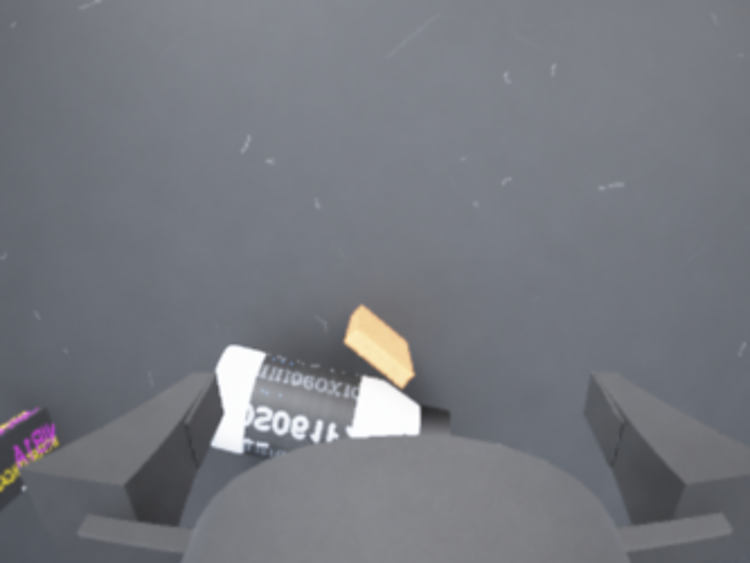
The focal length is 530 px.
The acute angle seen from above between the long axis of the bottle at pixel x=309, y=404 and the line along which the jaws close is 14°.
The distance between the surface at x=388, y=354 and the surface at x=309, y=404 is 1.5 inches.
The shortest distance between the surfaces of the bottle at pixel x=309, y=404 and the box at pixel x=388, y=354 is 0.4 inches.
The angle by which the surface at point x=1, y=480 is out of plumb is 0°.
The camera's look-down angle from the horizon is 83°.
